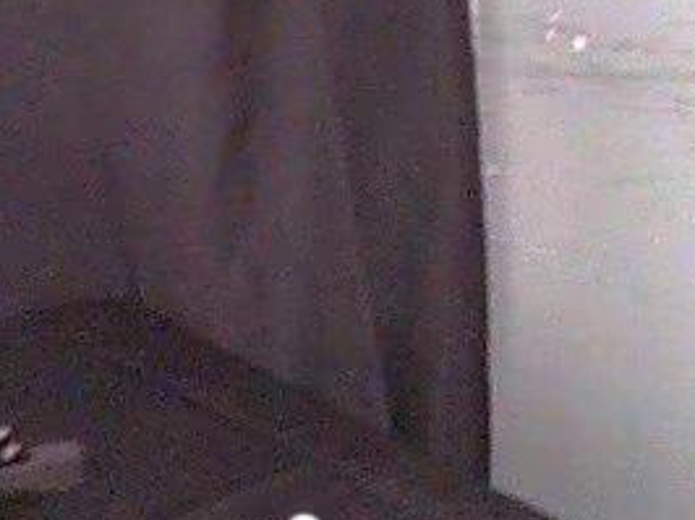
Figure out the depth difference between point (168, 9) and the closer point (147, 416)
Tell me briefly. Seen from the camera, point (168, 9) lies further off than point (147, 416) by about 133 mm.
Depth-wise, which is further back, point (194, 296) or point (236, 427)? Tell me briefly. Comparing point (236, 427) and point (194, 296), the more distant object is point (194, 296).
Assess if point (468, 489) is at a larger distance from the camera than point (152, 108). no
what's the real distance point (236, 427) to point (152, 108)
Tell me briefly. The direct distance between point (236, 427) and point (152, 108) works out to 307 mm.
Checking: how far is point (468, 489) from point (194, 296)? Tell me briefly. distance from point (468, 489) to point (194, 296) is roughly 401 mm
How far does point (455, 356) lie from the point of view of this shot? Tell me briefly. Point (455, 356) is at a depth of 947 mm.
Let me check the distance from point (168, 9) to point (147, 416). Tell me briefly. Between point (168, 9) and point (147, 416), the distance is 332 mm.
